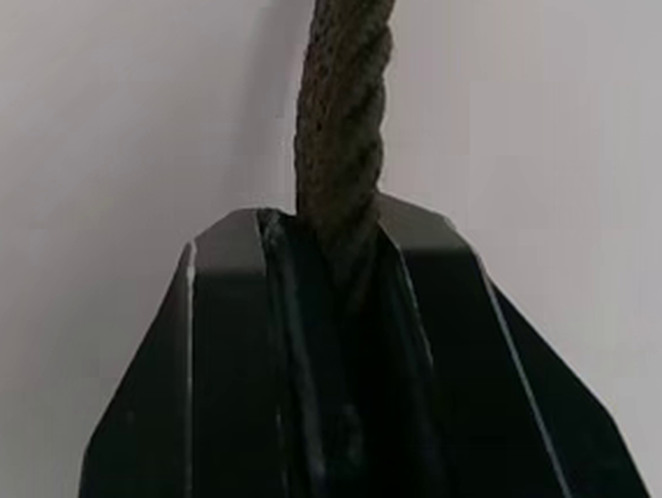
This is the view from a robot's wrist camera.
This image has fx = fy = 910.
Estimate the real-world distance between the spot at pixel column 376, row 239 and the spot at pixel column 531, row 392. Close to 0.018 metres.
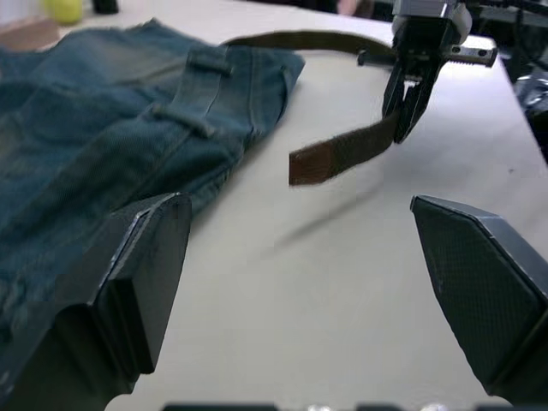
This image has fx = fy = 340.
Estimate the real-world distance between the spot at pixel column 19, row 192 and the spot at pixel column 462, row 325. Close to 0.284 metres.
